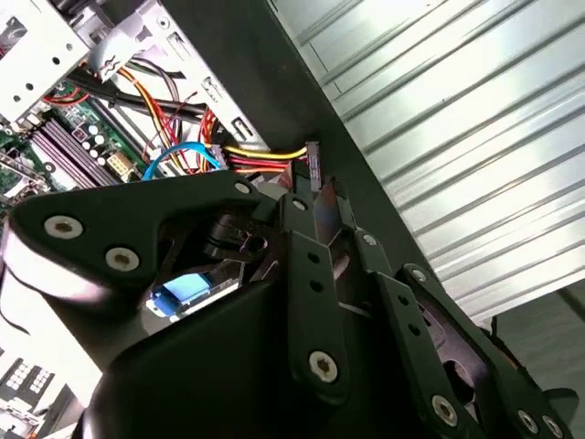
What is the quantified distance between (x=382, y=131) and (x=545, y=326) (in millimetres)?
1355

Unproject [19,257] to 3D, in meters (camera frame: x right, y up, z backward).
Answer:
(-0.050, -0.007, -0.065)

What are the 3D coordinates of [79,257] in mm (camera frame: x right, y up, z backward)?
(-39, -7, -65)

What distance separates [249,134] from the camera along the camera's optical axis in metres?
0.179

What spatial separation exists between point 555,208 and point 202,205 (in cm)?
43.2

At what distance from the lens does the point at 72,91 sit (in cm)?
31.5

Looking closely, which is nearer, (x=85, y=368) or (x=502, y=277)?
(x=85, y=368)

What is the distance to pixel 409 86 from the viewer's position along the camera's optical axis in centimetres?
33.2

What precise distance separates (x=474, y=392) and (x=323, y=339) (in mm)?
52

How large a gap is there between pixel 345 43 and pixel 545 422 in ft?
0.997

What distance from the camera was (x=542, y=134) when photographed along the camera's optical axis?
1.159 ft

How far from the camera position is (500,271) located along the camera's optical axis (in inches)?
17.13

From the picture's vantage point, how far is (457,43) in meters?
0.312

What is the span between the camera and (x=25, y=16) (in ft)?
0.519

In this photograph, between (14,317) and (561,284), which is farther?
(561,284)

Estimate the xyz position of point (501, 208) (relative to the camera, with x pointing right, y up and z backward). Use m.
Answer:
(0.231, 0.011, -0.396)

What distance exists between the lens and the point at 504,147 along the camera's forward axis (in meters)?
0.361

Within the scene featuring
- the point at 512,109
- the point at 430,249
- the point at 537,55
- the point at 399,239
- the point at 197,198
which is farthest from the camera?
the point at 430,249

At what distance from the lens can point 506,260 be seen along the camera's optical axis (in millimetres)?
428

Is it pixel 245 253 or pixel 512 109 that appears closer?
pixel 245 253

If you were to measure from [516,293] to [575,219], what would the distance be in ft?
0.361

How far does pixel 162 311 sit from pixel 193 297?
0.023m

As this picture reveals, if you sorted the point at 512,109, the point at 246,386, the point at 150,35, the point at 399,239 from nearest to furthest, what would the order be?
1. the point at 246,386
2. the point at 399,239
3. the point at 150,35
4. the point at 512,109
